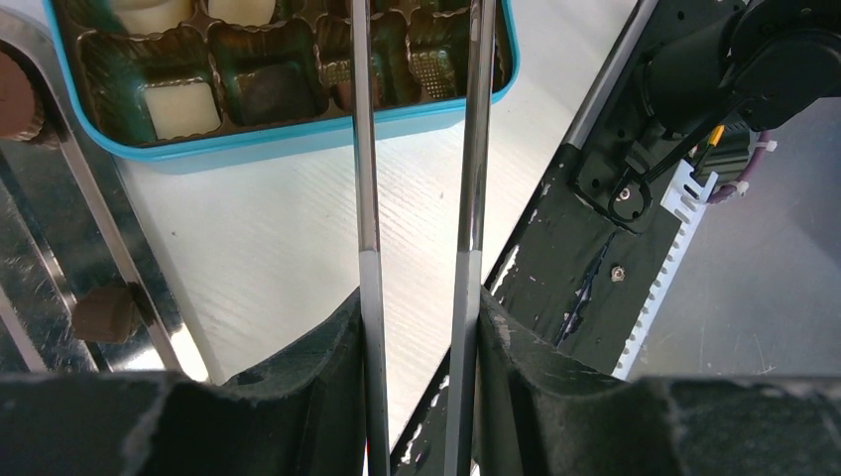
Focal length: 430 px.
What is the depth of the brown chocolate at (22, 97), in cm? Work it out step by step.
Actual size ~ 2.9 cm
Endpoints: (22, 69), (22, 140)
Size in the image = 140 - 69 = 71 px
Depth = focal length * actual size / size in the image = 430 * 2.9 / 71 = 17.6 cm
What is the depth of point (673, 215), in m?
0.313
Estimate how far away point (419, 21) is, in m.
0.218
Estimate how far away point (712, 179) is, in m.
0.329
